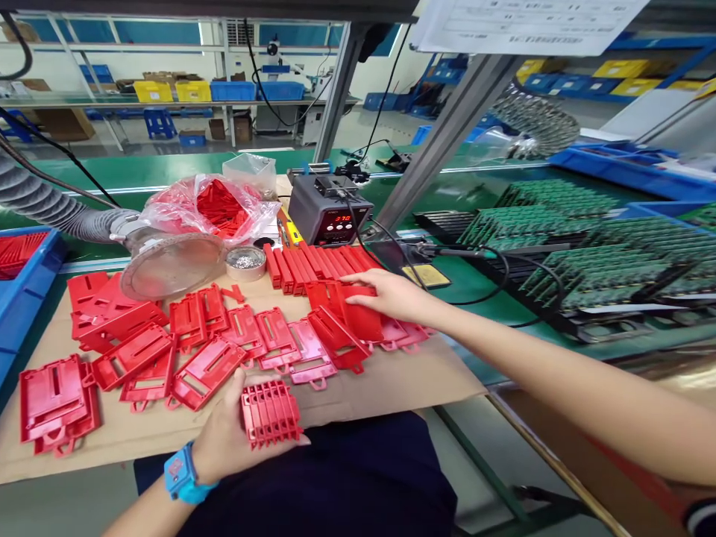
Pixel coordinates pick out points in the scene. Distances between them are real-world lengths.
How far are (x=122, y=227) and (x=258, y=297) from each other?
11.26 inches

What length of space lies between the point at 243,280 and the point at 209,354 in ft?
0.605

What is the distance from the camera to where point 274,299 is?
1.358ft

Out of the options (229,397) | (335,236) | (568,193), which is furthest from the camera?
(568,193)

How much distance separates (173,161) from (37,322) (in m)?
4.697

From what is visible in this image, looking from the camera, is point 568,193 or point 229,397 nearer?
point 229,397

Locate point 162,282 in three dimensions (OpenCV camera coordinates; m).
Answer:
(-0.322, 0.034, 0.311)

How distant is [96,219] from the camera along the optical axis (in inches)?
10.13

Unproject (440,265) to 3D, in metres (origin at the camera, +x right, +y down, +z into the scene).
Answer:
(0.169, -0.011, 0.651)

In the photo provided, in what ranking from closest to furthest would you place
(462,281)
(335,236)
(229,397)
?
1. (229,397)
2. (335,236)
3. (462,281)

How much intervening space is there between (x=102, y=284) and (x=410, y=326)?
1.770ft

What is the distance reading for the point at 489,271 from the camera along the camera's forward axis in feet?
2.143

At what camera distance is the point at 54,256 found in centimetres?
27.5

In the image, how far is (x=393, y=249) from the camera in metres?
0.599

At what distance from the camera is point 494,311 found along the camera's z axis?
0.589 metres

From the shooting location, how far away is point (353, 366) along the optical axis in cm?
35.5

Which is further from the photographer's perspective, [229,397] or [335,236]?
[335,236]

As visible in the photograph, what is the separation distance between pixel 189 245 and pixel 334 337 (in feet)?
1.057

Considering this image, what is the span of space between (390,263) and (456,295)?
13.9 cm

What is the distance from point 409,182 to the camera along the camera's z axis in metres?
0.514

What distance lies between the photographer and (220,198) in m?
0.466

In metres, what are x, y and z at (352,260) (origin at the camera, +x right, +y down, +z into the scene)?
(-0.014, -0.022, 0.498)
